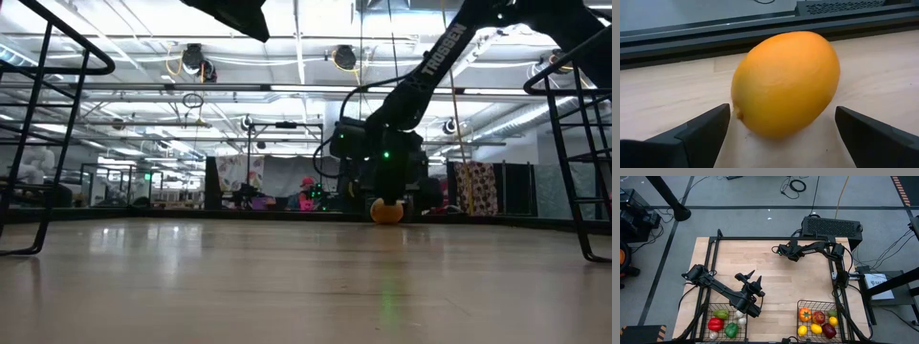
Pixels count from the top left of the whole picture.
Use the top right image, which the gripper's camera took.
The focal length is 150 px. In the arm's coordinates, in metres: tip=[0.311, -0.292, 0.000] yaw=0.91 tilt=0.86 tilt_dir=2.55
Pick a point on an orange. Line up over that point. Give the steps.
Orange: pixel (786, 83)
Going straight down, the gripper lands at: (785, 110)
Error right in the picture ≈ 0.000 m
Error up in the picture ≈ 0.001 m
Picture right, in the arm's axes = (cos(yaw), sin(yaw)) = (cos(0.91), sin(0.91)) = (0.614, 0.790)
Picture up, in the arm's axes = (-sin(yaw), cos(yaw)) = (-0.790, 0.614)
Move = error right × picture right + error up × picture up = 0.000 × (0.614, 0.790) + 0.001 × (-0.790, 0.614) = (-0.001, 0.001) m
Target = tip + move = (0.311, -0.292) + (-0.001, 0.001) = (0.310, -0.291) m
Length of the move = √((-0.001)² + 0.001²) = 0.001 m
Lined up before moving (within 0.02 m)? 0.001 < 0.02, so yes
